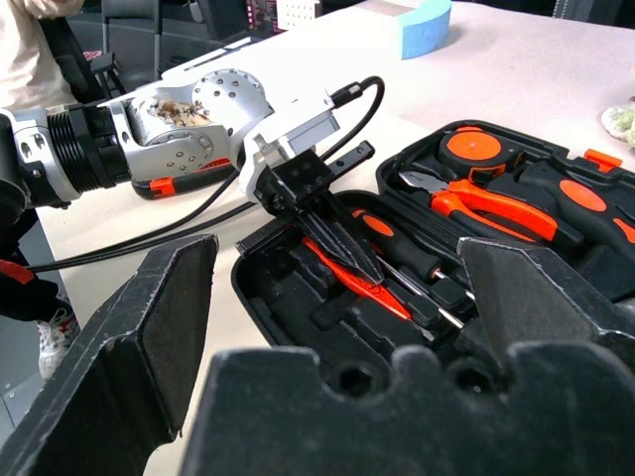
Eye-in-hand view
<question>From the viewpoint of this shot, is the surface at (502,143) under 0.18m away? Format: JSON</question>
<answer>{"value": false}</answer>
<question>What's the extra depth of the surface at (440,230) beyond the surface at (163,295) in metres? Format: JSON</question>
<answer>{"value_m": 0.208}</answer>
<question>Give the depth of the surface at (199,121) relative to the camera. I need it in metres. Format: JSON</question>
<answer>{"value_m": 0.274}</answer>
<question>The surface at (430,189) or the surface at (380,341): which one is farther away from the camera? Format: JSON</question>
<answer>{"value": "surface at (430,189)"}</answer>
